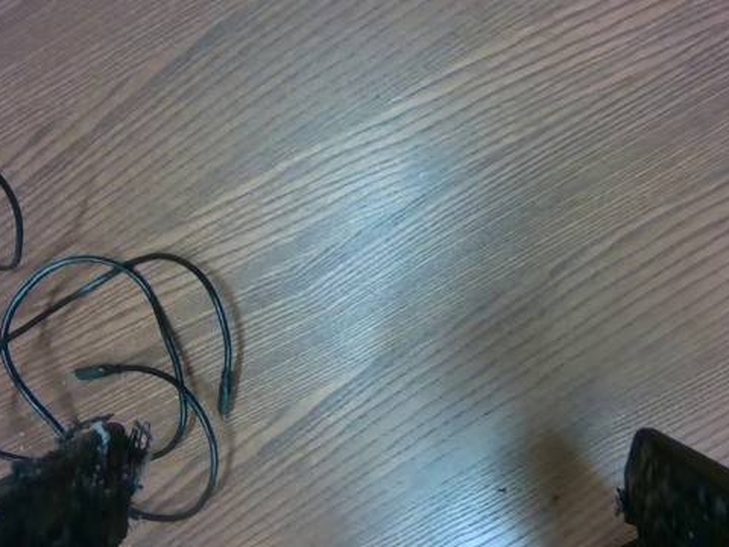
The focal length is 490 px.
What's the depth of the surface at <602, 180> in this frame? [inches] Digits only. 13.7
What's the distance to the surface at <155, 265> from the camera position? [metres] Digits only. 0.386
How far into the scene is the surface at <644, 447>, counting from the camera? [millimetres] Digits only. 88
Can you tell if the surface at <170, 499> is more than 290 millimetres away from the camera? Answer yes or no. yes
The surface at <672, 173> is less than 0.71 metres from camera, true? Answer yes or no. yes
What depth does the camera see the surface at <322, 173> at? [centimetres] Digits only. 37.2
